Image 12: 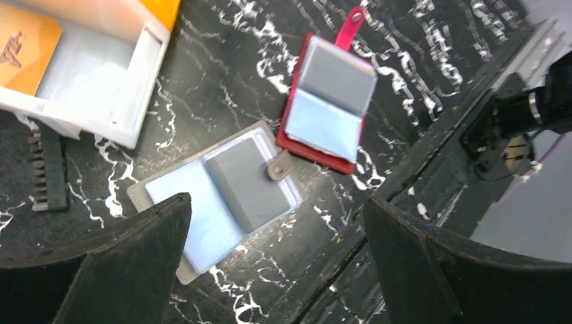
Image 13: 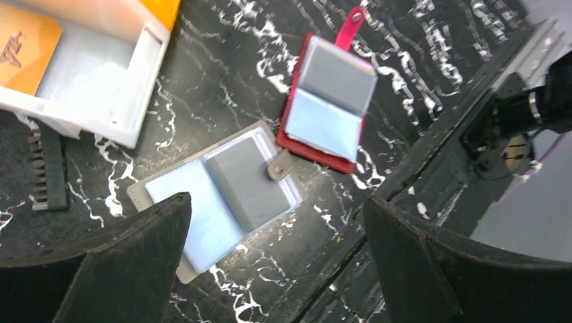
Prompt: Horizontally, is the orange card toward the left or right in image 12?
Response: left

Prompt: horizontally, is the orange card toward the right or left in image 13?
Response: left

